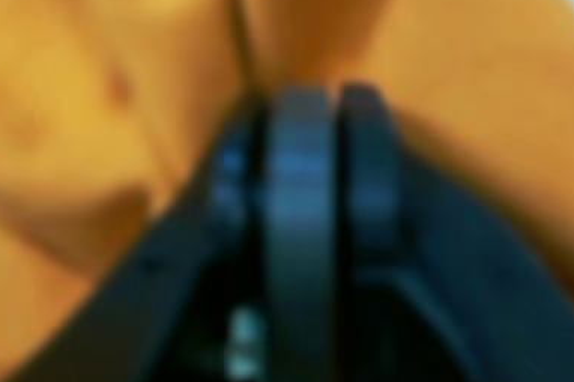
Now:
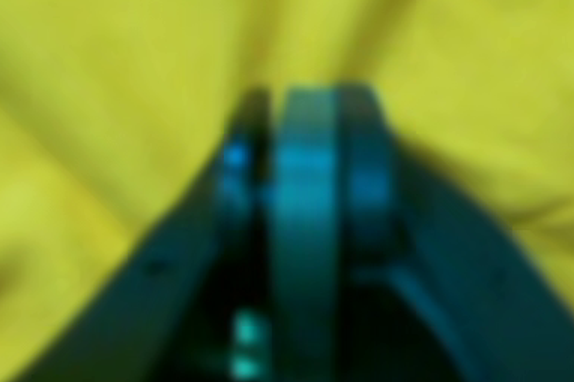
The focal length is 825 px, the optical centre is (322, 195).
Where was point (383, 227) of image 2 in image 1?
on the gripper
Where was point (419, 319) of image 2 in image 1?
on the gripper
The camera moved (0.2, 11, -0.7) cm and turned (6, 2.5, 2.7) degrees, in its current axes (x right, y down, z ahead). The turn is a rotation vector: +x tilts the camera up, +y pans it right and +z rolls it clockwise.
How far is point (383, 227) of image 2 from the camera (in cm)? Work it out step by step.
In image 1: it moves with the camera, so can't triangulate
Estimated depth ≈ 8.8 cm
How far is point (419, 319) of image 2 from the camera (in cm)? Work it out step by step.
In image 1: it moves with the camera, so can't triangulate
Estimated depth ≈ 8.1 cm
